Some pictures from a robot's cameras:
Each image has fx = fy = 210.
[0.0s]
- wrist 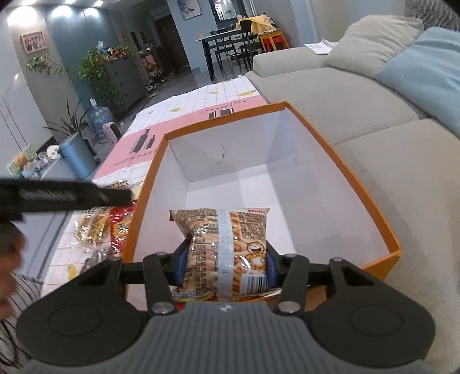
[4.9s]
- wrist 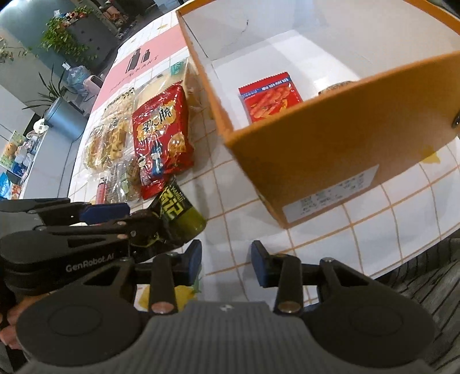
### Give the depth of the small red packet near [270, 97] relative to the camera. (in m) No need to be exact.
0.2

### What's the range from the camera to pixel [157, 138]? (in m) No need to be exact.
0.2

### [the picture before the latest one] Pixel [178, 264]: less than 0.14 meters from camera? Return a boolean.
true

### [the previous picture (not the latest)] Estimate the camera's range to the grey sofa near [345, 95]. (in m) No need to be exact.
0.5

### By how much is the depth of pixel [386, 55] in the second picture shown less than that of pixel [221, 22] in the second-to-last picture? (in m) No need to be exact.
3.6

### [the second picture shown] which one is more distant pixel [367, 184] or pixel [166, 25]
pixel [166, 25]

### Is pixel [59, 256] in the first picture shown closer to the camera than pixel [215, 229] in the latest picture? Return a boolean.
false

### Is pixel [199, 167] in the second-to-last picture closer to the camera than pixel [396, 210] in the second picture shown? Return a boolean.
false

